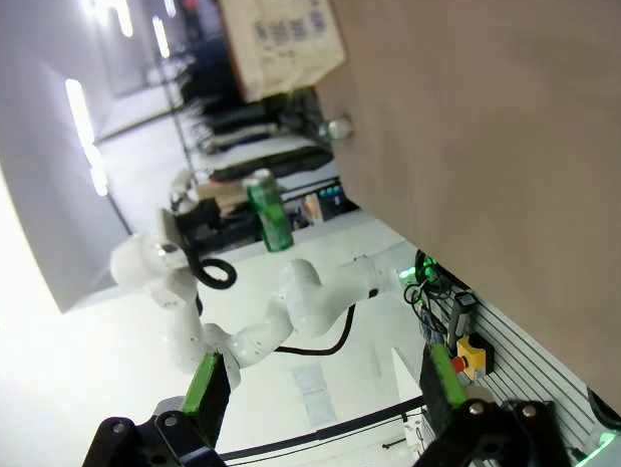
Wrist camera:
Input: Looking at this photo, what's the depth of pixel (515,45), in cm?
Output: It's 22.9 cm away.
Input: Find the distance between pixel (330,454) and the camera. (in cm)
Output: Depth: 198.9 cm.
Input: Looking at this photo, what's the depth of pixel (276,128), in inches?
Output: Around 63.3 in.
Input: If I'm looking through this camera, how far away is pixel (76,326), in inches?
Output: That's 65.6 in.
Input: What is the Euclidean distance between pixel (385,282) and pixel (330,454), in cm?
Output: Just about 165.4 cm.
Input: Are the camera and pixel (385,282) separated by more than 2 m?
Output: no
